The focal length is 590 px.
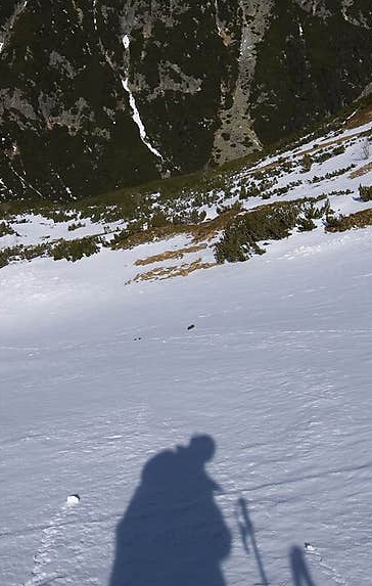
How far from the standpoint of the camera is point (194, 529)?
403 centimetres

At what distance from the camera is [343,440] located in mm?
4827

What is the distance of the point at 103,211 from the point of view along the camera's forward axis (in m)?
47.1

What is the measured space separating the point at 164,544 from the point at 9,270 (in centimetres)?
2102

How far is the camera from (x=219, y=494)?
444 centimetres

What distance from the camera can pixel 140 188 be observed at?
194 ft

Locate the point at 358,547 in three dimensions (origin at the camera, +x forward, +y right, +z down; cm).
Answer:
(346, 93, 139)

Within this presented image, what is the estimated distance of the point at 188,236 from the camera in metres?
23.6

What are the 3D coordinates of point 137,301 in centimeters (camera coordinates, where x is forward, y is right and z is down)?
(1606, -140, 16)

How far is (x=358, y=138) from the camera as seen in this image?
35.1 metres

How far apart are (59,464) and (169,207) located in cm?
3457

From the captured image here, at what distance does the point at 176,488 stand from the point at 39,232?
4163 centimetres

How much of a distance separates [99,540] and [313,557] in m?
1.43

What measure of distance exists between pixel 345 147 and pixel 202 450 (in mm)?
31448

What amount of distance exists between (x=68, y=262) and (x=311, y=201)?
9941 millimetres

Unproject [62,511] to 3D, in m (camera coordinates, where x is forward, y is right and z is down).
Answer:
(4.45, -0.94, 1.62)

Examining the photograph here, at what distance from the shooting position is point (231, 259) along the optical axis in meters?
17.2

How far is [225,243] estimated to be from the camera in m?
18.0
